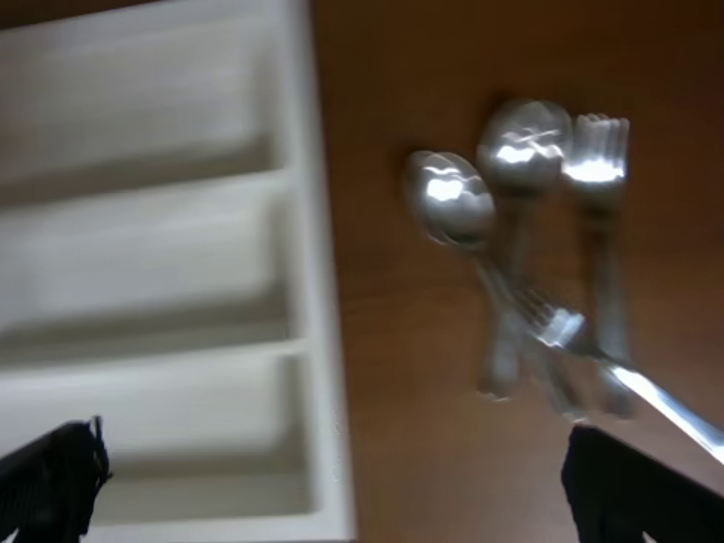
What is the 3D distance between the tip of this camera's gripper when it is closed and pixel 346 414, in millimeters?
248

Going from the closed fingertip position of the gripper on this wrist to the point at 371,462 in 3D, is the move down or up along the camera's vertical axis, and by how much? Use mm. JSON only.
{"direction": "down", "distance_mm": 95}

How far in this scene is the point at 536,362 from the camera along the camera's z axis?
0.330 m

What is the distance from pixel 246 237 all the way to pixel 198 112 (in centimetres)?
9.6

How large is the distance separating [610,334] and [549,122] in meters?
0.143

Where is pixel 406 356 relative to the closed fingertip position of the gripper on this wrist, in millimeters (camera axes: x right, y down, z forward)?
(36, 23, 239)

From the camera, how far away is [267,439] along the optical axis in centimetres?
33.3

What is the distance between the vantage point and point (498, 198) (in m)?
0.334

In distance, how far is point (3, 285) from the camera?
333 millimetres

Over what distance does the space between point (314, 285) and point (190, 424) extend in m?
0.144

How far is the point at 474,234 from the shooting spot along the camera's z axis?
334 millimetres

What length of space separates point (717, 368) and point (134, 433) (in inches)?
15.38

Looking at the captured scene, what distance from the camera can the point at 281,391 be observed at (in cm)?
33.3

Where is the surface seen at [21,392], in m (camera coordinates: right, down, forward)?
(-0.248, 0.089, 0.338)

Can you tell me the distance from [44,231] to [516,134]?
1.073 ft

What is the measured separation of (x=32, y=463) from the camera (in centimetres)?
7.1

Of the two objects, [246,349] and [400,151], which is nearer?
[246,349]

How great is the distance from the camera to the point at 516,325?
0.331m

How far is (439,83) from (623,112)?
122 mm

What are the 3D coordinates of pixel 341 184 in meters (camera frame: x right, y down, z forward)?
(-0.015, -0.060, 0.339)

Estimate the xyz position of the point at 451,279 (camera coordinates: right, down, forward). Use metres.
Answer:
(0.060, 0.006, 0.334)

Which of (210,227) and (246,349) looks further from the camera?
(210,227)

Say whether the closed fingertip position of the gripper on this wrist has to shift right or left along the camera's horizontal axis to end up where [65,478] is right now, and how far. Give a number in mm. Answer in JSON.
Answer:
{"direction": "left", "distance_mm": 44}

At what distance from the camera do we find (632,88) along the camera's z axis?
1.091 ft
